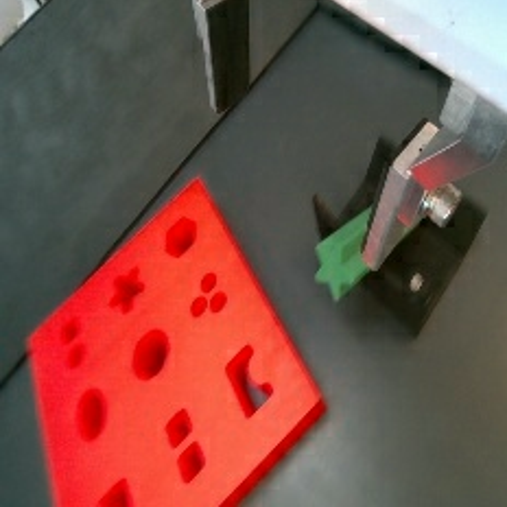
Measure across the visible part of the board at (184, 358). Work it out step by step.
Physical span ≈ 23.9 cm
Opposite edges: (44, 438), (272, 309)
Apparent span = √((272 − 44)² + (438 − 309)²) = 262 px
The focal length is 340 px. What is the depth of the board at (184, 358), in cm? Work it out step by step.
Distance from the camera = focal length × physical span / apparent span = 340 × 23.9 / 262 = 31.0 cm
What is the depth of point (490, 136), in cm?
8.6
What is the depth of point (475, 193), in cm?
36.0
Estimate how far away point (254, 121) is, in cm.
47.3
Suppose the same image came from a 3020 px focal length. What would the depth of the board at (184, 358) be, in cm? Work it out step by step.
Distance from the camera = focal length × physical span / apparent span = 3020 × 23.9 / 262 = 275.5 cm
